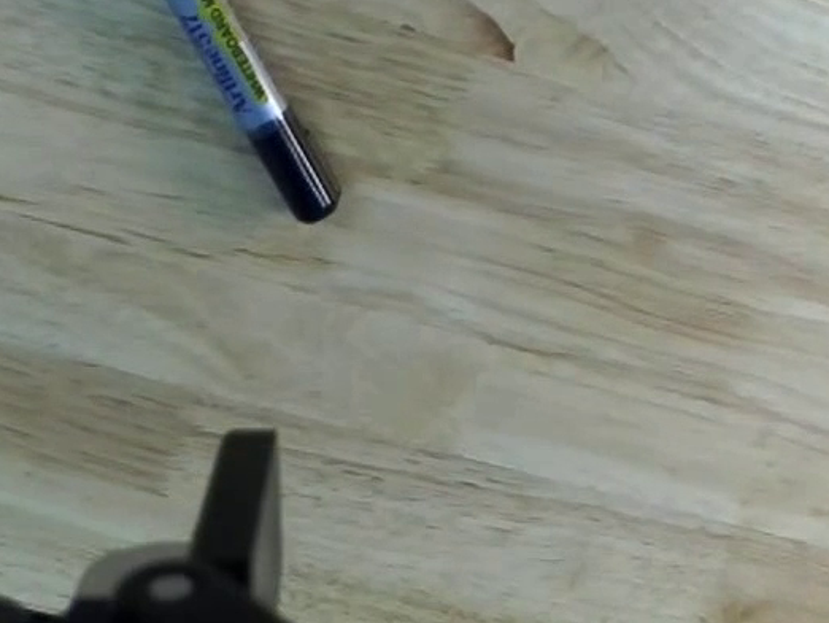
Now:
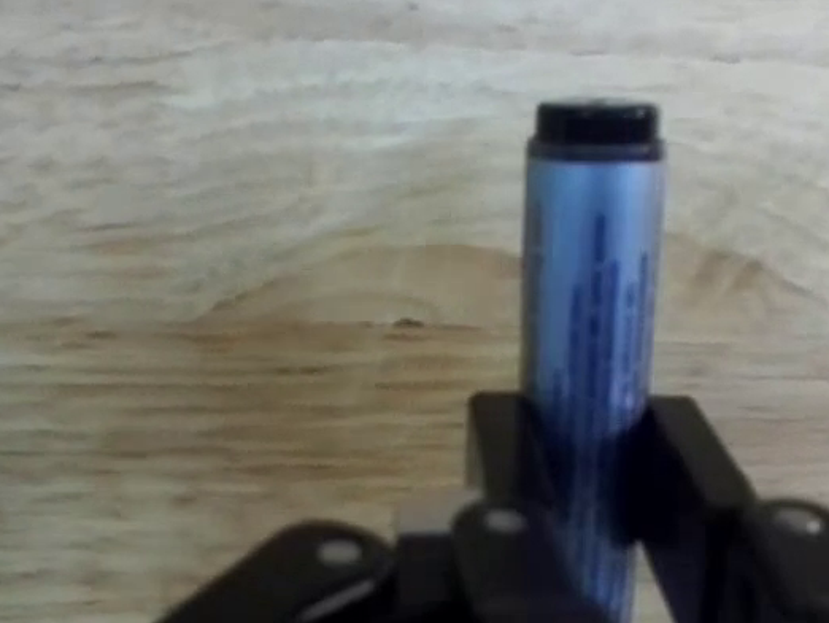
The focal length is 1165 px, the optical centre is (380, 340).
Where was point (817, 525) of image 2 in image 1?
on the gripper
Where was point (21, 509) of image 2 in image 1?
[171, 71]
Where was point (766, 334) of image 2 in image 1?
[598, 89]
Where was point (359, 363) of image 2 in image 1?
[373, 42]
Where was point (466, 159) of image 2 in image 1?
out of view
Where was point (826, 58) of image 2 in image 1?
out of view
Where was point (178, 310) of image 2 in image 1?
out of view
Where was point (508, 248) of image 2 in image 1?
[471, 1]
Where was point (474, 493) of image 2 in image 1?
on the gripper
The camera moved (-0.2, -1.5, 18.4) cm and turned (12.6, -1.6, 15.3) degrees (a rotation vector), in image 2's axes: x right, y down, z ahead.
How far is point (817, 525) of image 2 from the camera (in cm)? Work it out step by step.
Same point in image 1: it moves with the camera, so can't triangulate
Estimated depth ≈ 12.7 cm
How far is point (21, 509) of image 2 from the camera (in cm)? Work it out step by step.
Same point in image 1: (171, 71)
Lens distortion: small
Without the rotation = (171, 71) rotated by (-12.6, 1.6, -15.3) degrees = (180, 388)
Disparity in x = 180 - 21 = 159 px
Pixels from centre = 180 - 380 = -200 px
Depth = (focal length × move right - pixels from centre × move ahead) / disparity = (1165 × (-0.2) - (-200) × 18.4) / 159 = (-233 - (-3680)) / 159 = 3447 / 159 = 21.7 cm
